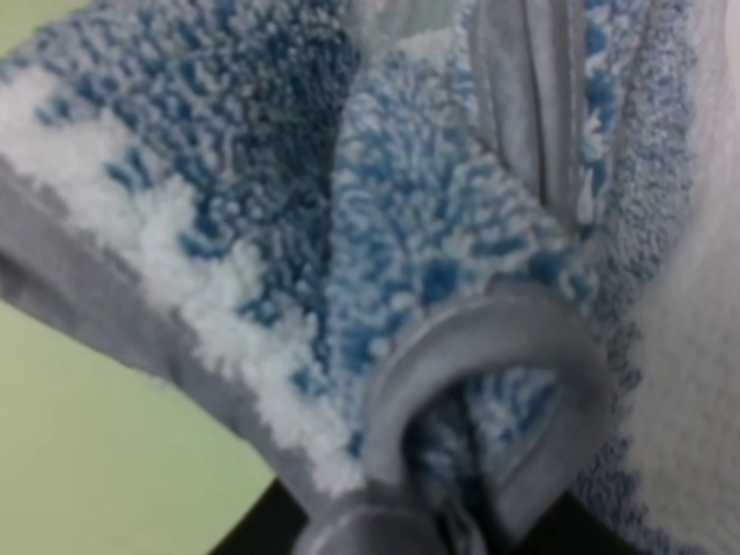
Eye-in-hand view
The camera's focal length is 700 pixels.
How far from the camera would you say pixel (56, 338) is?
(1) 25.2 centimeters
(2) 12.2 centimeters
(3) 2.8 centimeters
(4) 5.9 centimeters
1
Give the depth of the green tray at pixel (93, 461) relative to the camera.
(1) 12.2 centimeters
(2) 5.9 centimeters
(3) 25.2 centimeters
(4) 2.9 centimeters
3
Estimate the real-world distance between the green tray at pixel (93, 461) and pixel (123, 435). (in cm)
1.4 centimeters.
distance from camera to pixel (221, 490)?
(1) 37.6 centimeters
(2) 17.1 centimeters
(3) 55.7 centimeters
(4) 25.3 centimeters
4
